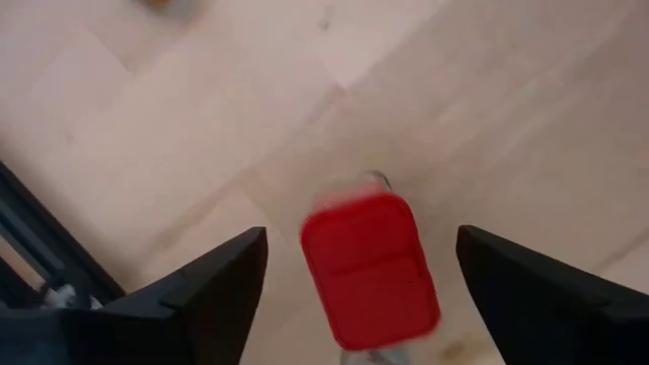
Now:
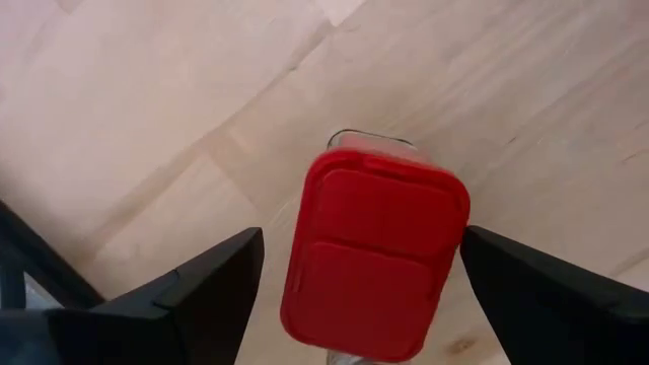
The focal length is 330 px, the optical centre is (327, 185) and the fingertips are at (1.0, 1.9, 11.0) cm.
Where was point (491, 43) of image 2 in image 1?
[466, 101]
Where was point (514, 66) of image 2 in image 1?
[485, 118]
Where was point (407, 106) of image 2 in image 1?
[403, 148]
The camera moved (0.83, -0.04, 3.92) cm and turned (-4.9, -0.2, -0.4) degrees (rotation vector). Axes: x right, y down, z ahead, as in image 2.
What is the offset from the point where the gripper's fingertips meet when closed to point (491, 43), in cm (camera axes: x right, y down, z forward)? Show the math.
In image 1: (466, 101)
Lens distortion: small
Corrected for the turn = (466, 101) rotated by (4.9, 0.2, 0.4) degrees = (472, 71)
Disparity in y = 71 − 43 = 28 px
Pixels from centre = 71 − 185 = -114 px
Depth = (focal length × move down − pixels from centre × move ahead) / disparity = (330 × (-0.04) − (-114) × 3.92) / 28 = (-13.2 − (-446.88)) / 28 = 433.68 / 28 = 15.5 cm
Right of the camera ≈ 7.8 cm
Down from the camera ≈ -6.8 cm
From the fingertips = (right, down, depth) − fingertips = (7.8, -6.8, 15.5) − (1.0, 1.9, 11.0) = (6.8, -8.7, 4.5) cm
Between the fingers? no
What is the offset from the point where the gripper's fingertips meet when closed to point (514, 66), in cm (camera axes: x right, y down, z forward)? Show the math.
In image 1: (485, 118)
Lens distortion: small
Corrected for the turn = (485, 118) rotated by (4.9, 0.2, 0.4) degrees = (490, 89)
Disparity in x = 490 − 514 = -24 px
Pixels from centre = 490 − 327 = 163 px
Depth = (focal length × move right − pixels from centre × move ahead) / disparity = (330 × 0.83 − 163 × 3.92) / (-24) = (273.9 − 638.96) / (-24) = -365.06 / (-24) = 15.2 cm
Right of the camera ≈ 8.8 cm
Down from the camera ≈ -5.6 cm
From the fingertips = (right, down, depth) − fingertips = (8.8, -5.6, 15.2) − (1.0, 1.9, 11.0) = (7.8, -7.5, 4.2) cm
Between the fingers? no
